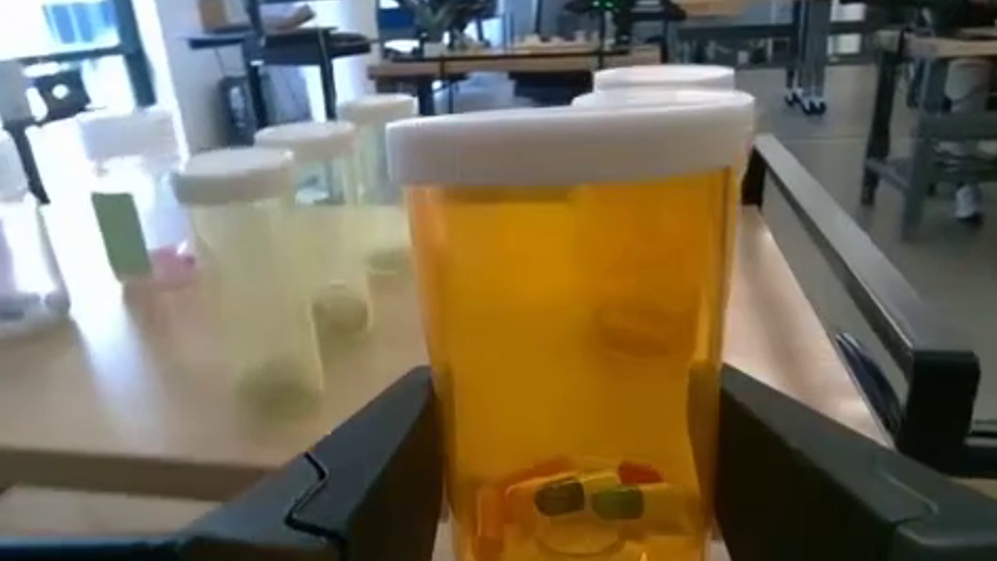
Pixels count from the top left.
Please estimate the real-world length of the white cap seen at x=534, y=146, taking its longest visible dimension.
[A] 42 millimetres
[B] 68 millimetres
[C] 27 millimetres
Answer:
[A]
